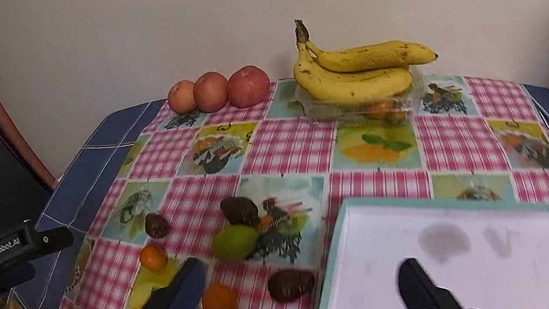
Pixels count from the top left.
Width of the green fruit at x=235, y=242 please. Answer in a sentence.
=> The green fruit at x=235, y=242 measures 48 millimetres across.
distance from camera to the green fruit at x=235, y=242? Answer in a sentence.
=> The depth of the green fruit at x=235, y=242 is 275 millimetres.
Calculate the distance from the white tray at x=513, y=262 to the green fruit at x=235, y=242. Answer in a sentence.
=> The white tray at x=513, y=262 and the green fruit at x=235, y=242 are 301 millimetres apart.
